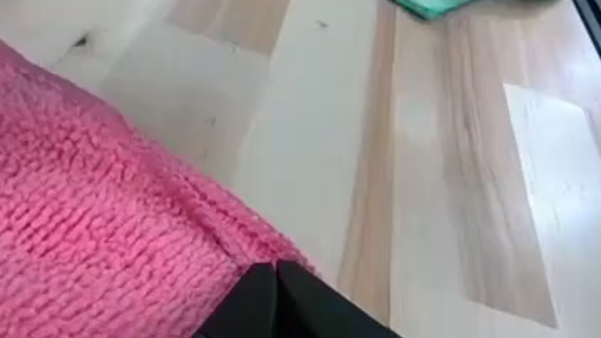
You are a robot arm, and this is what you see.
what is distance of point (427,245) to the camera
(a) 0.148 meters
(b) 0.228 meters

(a) 0.148 meters

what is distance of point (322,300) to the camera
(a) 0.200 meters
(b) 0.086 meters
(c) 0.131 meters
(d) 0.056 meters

(b) 0.086 meters

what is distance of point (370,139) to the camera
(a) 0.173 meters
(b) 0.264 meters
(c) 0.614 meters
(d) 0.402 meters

(a) 0.173 meters

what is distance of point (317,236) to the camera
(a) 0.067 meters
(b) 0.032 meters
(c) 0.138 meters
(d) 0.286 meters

(c) 0.138 meters

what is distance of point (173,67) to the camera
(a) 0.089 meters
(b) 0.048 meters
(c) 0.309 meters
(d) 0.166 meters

(d) 0.166 meters

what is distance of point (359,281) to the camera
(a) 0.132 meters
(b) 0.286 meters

(a) 0.132 meters

